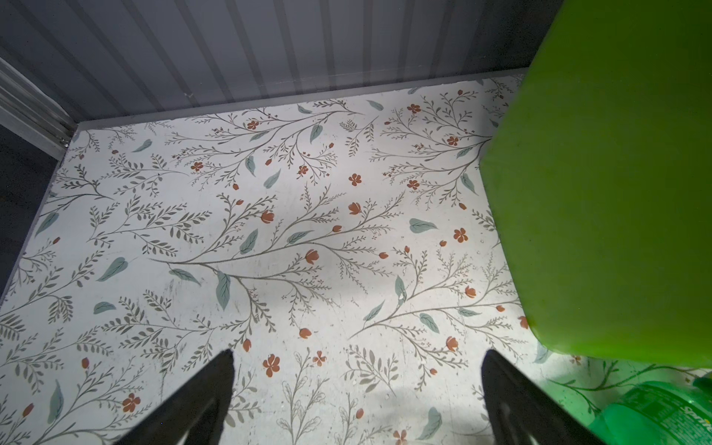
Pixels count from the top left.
Tell me whether the bin @ (609, 173) is above or below the gripper axis in the wrist view, and how far. Tell me briefly.
I'd say 4.4 centimetres up.
Ignoring left-right and up-down, how far ahead of the fingers along the gripper's axis is the bin @ (609, 173)? Tell me briefly.
Approximately 8.8 centimetres.
Q: lateral offset of the bin @ (609, 173) from the end effector's fingertips. Tell me briefly.
My estimate is 15.9 centimetres to the right.
